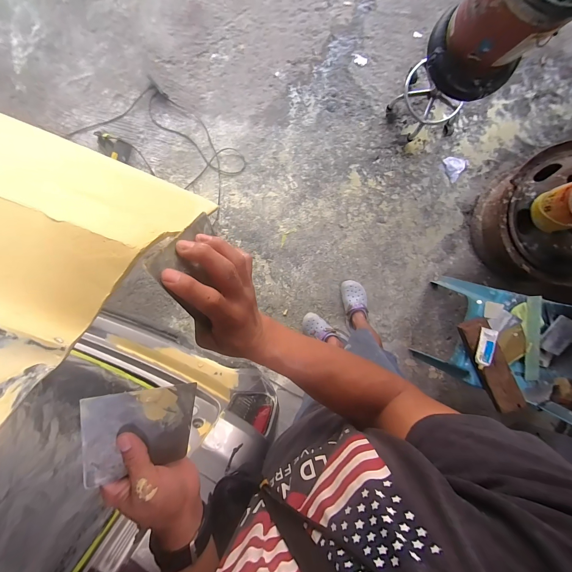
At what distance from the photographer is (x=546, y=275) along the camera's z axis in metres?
1.13

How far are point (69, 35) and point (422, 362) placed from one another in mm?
2642

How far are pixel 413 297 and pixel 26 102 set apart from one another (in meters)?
2.49

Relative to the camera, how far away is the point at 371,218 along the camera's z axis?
4.438 feet

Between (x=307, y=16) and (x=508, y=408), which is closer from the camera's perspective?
(x=508, y=408)

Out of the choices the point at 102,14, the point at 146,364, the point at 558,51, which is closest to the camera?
the point at 146,364

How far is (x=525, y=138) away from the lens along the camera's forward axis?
1.18 m

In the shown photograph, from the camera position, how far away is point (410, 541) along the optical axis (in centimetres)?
19.5

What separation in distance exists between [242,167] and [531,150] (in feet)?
4.59

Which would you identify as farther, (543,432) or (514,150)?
(514,150)

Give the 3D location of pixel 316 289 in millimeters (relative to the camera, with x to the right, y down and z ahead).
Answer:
(172, 20, 1448)

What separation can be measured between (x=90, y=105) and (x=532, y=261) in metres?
2.35

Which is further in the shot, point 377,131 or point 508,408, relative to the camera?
point 377,131

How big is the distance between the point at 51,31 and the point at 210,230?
2.10m

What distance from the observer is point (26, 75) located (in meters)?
1.42

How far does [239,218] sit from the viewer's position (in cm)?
145.0

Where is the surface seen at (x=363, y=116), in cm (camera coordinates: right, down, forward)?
(39.1, -84.9, 128.7)

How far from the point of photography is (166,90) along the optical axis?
135.4cm

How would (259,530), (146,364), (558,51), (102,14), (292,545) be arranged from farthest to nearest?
(102,14) > (558,51) > (146,364) > (259,530) > (292,545)

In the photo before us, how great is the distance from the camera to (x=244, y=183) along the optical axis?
139.7 cm

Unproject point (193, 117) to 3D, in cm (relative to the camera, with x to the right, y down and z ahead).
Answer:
(-49.3, -90.3, 137.2)

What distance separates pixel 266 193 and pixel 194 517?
134.3 centimetres

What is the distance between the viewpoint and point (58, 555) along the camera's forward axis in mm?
442
